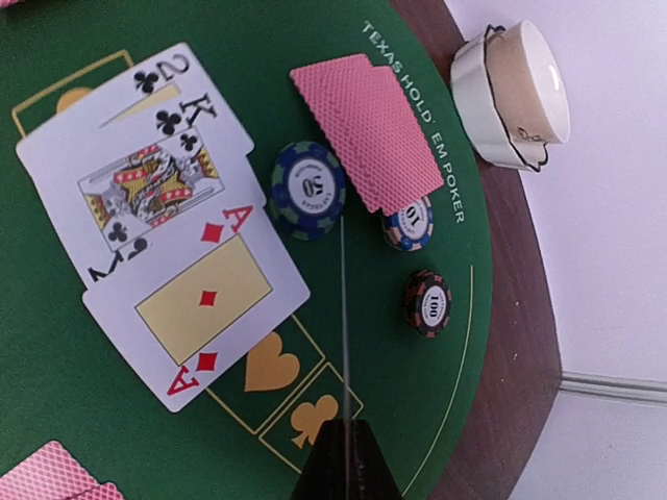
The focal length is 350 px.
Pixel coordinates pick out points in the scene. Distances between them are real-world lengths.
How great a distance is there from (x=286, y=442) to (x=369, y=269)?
106mm

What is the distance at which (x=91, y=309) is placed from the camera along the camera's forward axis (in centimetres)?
11.1

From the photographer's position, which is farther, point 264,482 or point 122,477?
point 264,482

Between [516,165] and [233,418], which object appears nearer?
[233,418]

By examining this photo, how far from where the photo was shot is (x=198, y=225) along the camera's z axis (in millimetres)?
140

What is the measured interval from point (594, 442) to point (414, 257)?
1.675 feet

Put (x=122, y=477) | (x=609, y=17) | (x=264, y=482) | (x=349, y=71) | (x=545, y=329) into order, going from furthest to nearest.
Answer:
(x=545, y=329), (x=609, y=17), (x=349, y=71), (x=264, y=482), (x=122, y=477)

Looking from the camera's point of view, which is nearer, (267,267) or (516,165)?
(267,267)

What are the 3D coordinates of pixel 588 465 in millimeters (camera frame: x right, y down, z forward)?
(390, 340, 383)

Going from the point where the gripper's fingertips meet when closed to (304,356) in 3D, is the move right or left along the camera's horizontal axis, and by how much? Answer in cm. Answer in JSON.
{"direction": "left", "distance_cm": 1.9}

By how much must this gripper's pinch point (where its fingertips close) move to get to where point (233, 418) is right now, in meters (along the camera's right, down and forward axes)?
(-0.050, 0.024, 0.054)

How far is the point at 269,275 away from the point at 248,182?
4.4cm

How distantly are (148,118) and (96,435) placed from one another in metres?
0.133

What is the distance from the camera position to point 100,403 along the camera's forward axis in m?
0.109

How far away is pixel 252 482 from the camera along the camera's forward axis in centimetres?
14.8

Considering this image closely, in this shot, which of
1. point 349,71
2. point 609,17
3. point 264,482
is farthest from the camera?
point 609,17

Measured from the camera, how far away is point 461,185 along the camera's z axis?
0.268 meters

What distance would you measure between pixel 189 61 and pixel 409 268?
6.82 inches

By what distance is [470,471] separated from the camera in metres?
0.288

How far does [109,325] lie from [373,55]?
0.216 m

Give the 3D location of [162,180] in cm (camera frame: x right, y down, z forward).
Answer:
(-7.2, -2.7, 13.0)

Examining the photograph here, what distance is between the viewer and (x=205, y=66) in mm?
141

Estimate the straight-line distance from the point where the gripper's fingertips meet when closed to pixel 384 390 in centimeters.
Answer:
12.3

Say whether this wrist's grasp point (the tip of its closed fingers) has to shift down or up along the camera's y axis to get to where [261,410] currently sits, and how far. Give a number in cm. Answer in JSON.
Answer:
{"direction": "down", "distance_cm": 2.4}

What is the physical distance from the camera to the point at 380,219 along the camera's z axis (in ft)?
0.663

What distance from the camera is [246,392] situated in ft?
0.495

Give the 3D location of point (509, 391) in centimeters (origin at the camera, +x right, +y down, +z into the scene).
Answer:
(18.6, 15.7, 33.4)
